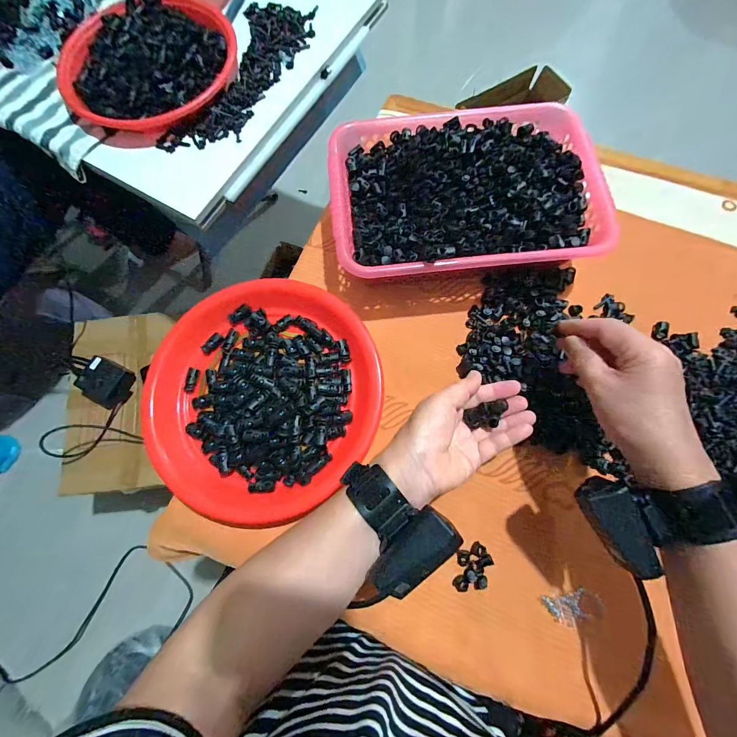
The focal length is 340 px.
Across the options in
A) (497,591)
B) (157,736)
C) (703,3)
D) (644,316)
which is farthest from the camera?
(703,3)

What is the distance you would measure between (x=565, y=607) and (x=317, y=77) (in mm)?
746

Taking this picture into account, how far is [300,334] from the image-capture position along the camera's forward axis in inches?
15.78

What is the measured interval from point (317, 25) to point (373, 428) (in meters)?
0.627

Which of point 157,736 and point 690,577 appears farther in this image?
point 690,577

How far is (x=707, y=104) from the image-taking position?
1.498 m

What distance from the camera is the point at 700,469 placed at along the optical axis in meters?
0.246

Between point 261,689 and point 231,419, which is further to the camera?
point 231,419

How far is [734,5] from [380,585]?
7.703 ft

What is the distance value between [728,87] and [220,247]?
2.141 meters

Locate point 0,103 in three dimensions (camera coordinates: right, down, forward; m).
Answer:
(-0.560, -0.404, 0.498)

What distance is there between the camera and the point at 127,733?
0.586 feet

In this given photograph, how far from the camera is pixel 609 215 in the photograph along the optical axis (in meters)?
0.380

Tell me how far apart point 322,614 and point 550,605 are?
9.27 inches

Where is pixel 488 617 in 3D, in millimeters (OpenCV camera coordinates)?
(117, 243, 347)

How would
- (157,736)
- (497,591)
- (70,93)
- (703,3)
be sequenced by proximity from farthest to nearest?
(703,3) > (70,93) > (497,591) > (157,736)

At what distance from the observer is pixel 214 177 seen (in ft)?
1.570

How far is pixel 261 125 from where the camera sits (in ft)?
1.596

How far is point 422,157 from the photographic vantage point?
1.324ft

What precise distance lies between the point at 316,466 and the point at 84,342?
0.666 meters

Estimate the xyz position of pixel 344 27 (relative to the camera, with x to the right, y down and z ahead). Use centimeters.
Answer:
(-3.9, -53.2, 52.0)

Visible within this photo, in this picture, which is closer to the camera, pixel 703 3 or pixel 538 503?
pixel 538 503

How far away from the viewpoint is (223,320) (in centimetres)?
40.6
